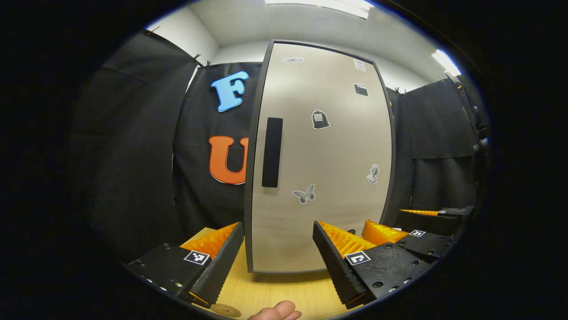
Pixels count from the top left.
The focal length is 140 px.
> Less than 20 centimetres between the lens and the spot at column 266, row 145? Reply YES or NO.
NO
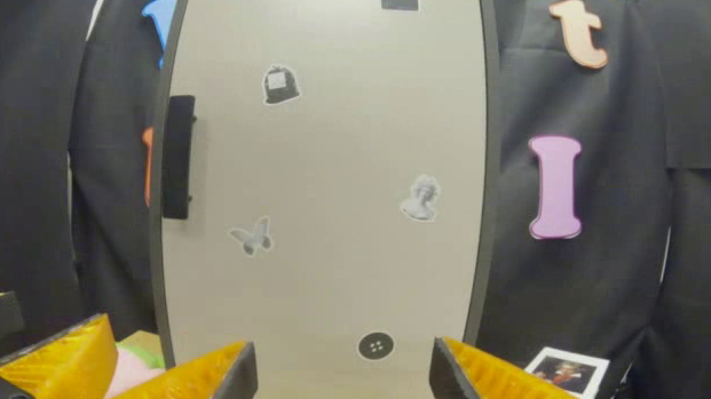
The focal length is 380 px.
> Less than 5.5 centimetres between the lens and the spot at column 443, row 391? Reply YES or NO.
NO
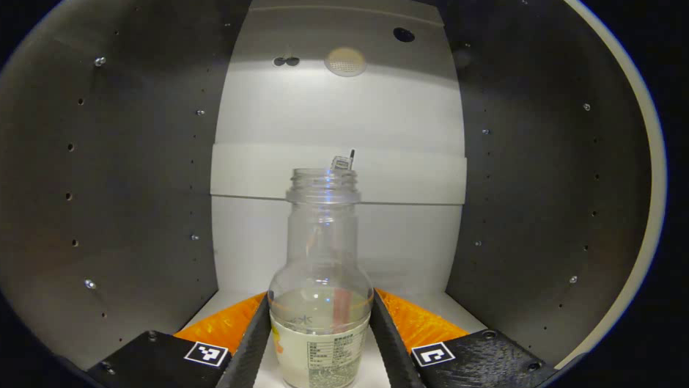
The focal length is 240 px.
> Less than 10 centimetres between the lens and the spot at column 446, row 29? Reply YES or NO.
NO
